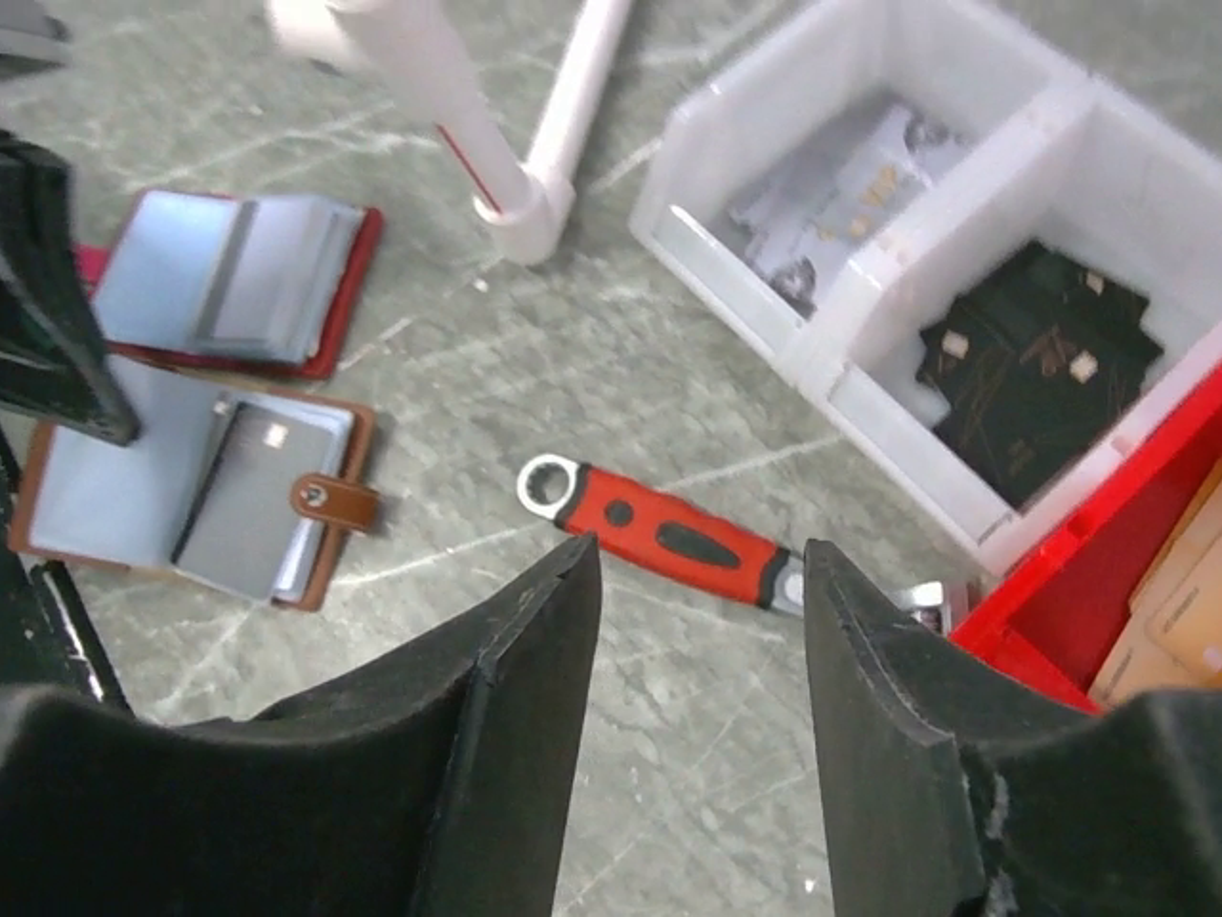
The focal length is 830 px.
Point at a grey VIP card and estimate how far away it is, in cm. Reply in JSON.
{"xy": [233, 549], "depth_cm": 40.3}
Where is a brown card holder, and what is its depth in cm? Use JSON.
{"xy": [335, 501], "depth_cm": 39.1}
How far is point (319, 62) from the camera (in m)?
0.302
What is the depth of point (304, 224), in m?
0.449
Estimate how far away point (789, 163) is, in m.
0.442
